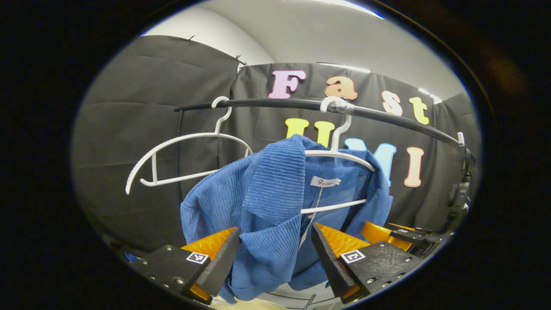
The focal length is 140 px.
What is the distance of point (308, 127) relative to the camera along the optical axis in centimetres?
103.3

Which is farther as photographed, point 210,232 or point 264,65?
point 264,65

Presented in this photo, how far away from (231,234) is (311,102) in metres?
0.267

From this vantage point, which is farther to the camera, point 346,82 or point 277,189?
point 346,82

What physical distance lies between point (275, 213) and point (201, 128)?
3.673ft

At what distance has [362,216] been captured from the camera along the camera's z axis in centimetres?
24.4

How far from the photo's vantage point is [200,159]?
1.022m

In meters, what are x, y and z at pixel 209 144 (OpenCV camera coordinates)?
(-0.563, -0.123, 1.084)

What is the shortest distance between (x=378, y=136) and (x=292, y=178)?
1.085 meters

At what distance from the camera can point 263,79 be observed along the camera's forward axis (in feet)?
3.816

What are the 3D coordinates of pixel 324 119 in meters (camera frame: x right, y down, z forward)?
(0.386, -0.337, 1.001)

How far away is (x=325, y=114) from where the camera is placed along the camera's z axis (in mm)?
1000

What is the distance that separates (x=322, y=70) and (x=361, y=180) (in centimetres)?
128.5

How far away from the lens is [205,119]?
103.8 cm

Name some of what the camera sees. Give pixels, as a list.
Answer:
- white hanger (336, 153)

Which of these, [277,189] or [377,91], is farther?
[377,91]

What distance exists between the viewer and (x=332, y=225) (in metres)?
0.274

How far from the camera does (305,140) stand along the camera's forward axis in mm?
194
